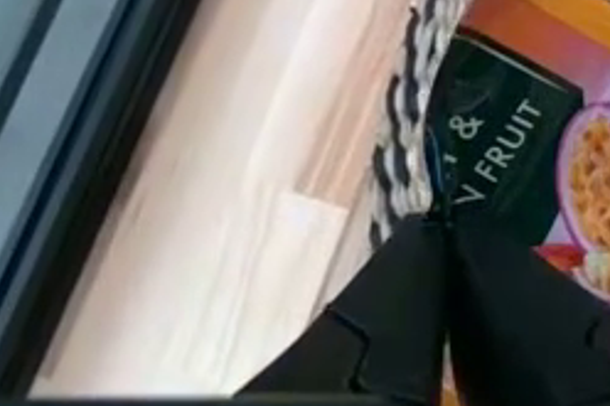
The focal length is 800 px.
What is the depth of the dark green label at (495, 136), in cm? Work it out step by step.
Real span ≈ 1.7 cm
Opposite edges: (431, 122), (556, 150)
Apparent span = √((556 - 431)² + (150 - 122)²) = 128 px
Distance = focal length × real span / apparent span = 800 × 1.7 / 128 = 10.6 cm
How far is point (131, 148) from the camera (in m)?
0.285
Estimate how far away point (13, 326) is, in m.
0.263
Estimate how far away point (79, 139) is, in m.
0.277
